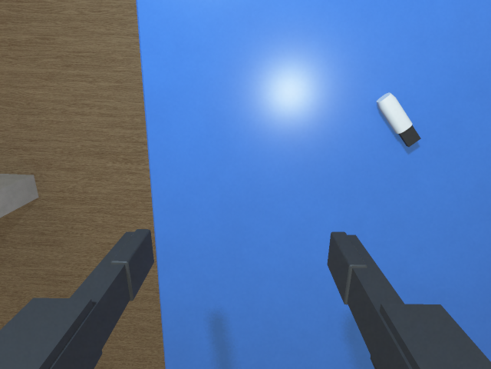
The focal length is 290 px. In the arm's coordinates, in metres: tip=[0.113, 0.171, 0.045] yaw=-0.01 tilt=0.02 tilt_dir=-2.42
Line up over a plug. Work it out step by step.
Plug: pixel (397, 118)
Going straight down, the gripper lands at: (246, 177)
Offset right in the image ≈ 0.141 m
Offset up in the image ≈ 0.064 m
Image right, in the arm's axes = (cos(yaw), sin(yaw)) = (cos(-0.01), sin(-0.01)) = (1.000, -0.010)
Image up, in the arm's axes = (-sin(yaw), cos(yaw)) = (0.010, 1.000)
Move = offset right × image right + offset up × image up = 0.141 × (1.000, -0.010) + 0.064 × (0.010, 1.000) = (0.142, 0.063) m
Goal = tip + move = (0.113, 0.171) + (0.142, 0.063) = (0.255, 0.234) m
Length of the move = √(0.142² + 0.063²) = 0.155 m
Lined up to begin with (within 0.02 m)? 0.155 ≥ 0.02, so no
